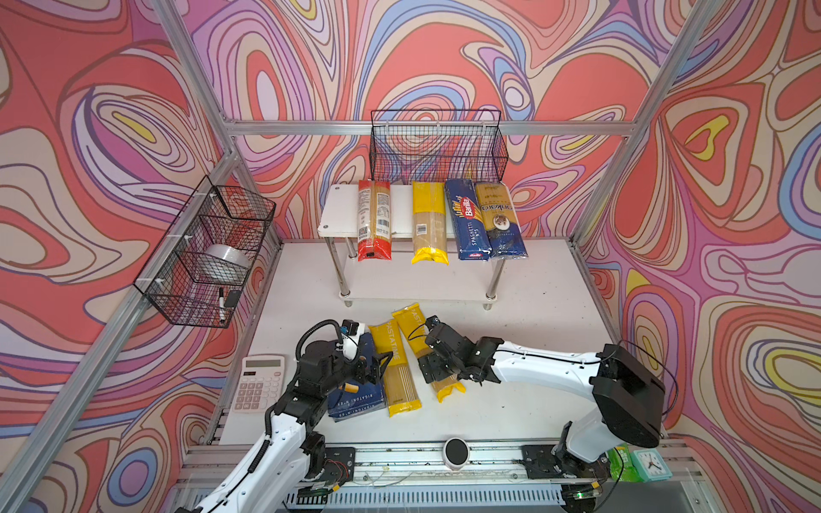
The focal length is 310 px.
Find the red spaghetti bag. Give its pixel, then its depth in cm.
(375, 204), 78.8 cm
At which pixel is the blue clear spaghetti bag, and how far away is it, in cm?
(506, 240), 73.0 cm
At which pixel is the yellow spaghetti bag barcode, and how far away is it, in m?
(429, 198), 0.810 m
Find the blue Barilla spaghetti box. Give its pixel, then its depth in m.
(473, 243), 0.692 m
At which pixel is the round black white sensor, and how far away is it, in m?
(456, 450), 0.726 m
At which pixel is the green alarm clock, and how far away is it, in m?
(649, 463), 0.736 m
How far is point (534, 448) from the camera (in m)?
0.767
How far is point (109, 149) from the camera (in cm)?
57.5
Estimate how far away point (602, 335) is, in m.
0.978
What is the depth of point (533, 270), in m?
1.151
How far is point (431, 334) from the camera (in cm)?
68.5
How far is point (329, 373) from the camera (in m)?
0.653
